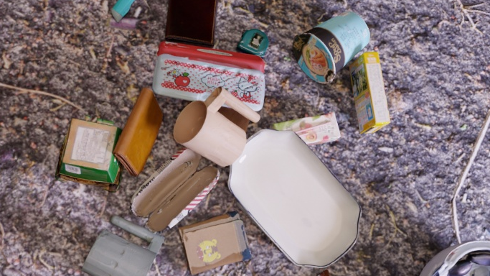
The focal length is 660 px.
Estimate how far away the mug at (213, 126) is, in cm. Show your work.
Endpoints: (179, 114), (244, 149)
True size ≈ 12.9 cm
Size in the image = sqrt((244 - 179)^2 + (149 - 114)^2) = 74 px
Distance from the camera = focal length * true size / size in the image = 660 * 12.9 / 74 = 115.1 cm
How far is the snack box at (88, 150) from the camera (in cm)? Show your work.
Endpoints: (101, 121), (86, 184)
True size ≈ 11.1 cm
Size in the image = sqrt((101 - 86)^2 + (184 - 121)^2) = 65 px
Distance from the camera = focal length * true size / size in the image = 660 * 11.1 / 65 = 112.7 cm
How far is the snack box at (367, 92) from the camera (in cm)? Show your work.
Endpoints: (362, 53), (375, 130)
True size ≈ 14.9 cm
Size in the image = sqrt((375 - 362)^2 + (130 - 53)^2) = 78 px
Distance from the camera = focal length * true size / size in the image = 660 * 14.9 / 78 = 126.1 cm
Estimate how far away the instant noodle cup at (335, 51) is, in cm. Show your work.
Endpoints: (358, 14), (302, 71)
True size ≈ 15.2 cm
Size in the image = sqrt((358 - 302)^2 + (71 - 14)^2) = 80 px
Distance from the camera = focal length * true size / size in the image = 660 * 15.2 / 80 = 125.4 cm
